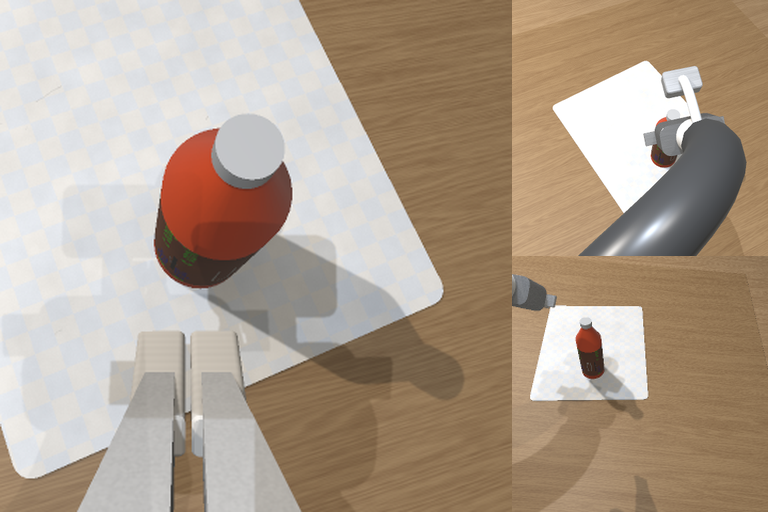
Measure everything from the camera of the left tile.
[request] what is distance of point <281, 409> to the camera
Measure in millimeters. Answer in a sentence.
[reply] The camera is separated from point <281, 409> by 422 millimeters.
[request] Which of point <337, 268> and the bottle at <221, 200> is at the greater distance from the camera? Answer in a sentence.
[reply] Of the two, point <337, 268> and the bottle at <221, 200>, the farther is point <337, 268>.
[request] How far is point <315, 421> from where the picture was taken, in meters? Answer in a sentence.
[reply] In camera coordinates, point <315, 421> has a depth of 0.425 meters.
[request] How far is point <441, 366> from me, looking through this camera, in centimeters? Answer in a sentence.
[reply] The camera is separated from point <441, 366> by 45.3 centimeters.
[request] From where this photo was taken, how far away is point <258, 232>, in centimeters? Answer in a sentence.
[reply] Point <258, 232> has a depth from the camera of 28.4 centimeters.
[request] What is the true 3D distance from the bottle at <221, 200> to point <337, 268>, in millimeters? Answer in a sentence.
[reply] As the crow flies, the bottle at <221, 200> to point <337, 268> is 205 millimeters.
